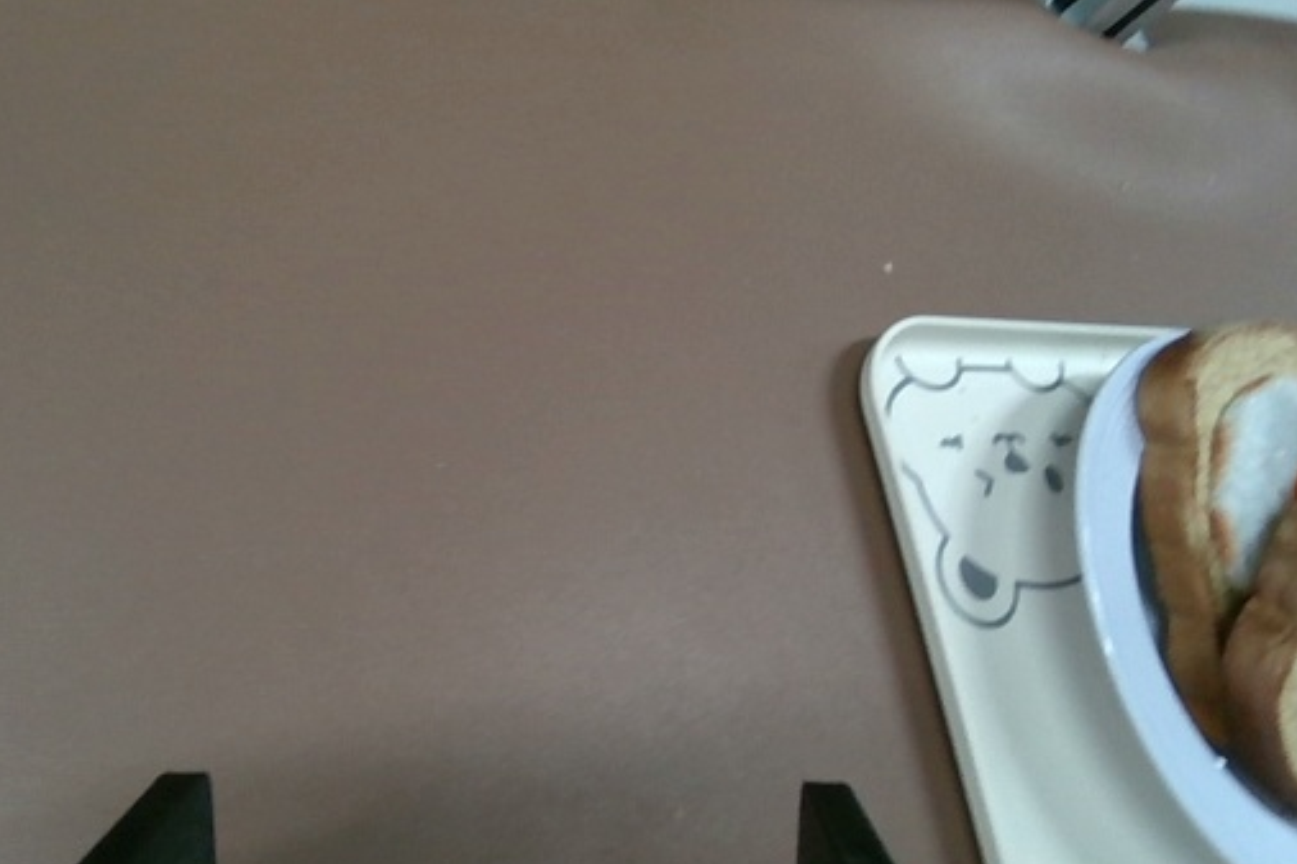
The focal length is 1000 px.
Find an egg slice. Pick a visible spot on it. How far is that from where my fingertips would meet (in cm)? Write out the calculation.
Where the fingertips would meet: at (509, 836), depth ≈ 16.4 cm
Egg slice: at (1277, 424), depth ≈ 35.1 cm
Ahead = object depth - fingertip depth = 35.1 - 16.4 = 18.7 cm
Right of the fingertips ≈ 26.2 cm
Down from the fingertips ≈ -7.5 cm
Straight-line distance = √(ahead² + right² + down²) = √(18.7² + 26.2² + (-7.5)²) = 33.1 cm
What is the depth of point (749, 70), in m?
0.394
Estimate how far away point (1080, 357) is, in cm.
40.9
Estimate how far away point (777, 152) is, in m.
0.384
